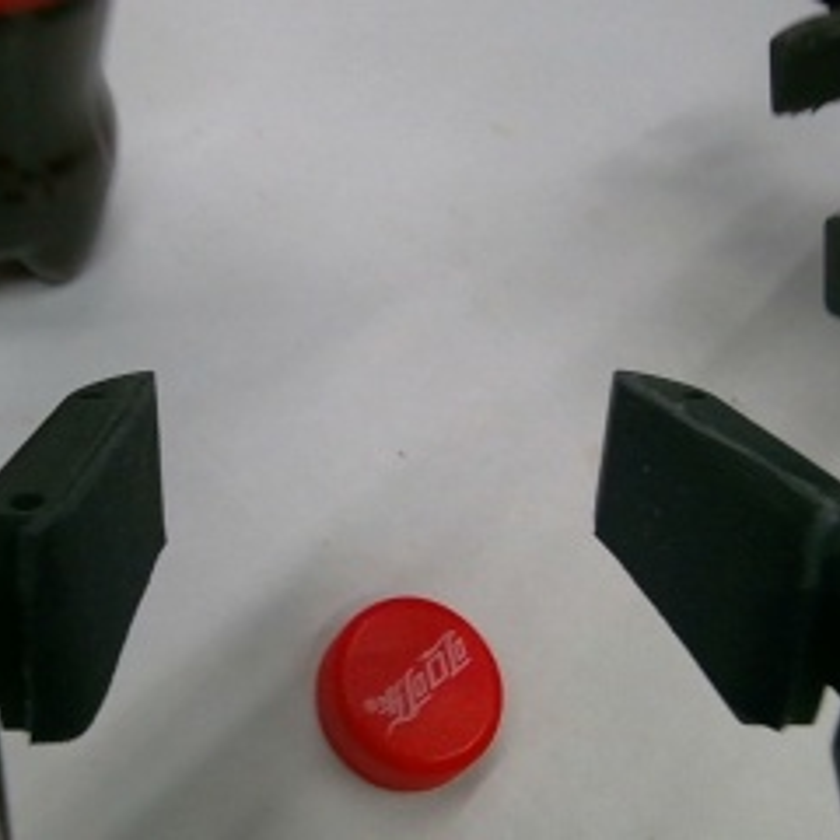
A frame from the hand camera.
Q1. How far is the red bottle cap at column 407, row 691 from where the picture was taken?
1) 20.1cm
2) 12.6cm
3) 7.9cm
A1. 2)

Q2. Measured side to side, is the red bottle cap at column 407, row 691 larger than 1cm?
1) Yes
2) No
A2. 1)

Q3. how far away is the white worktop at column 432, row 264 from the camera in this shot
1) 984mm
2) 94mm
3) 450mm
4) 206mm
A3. 4)

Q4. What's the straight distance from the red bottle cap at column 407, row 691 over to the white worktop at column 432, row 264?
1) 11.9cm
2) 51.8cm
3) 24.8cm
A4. 1)

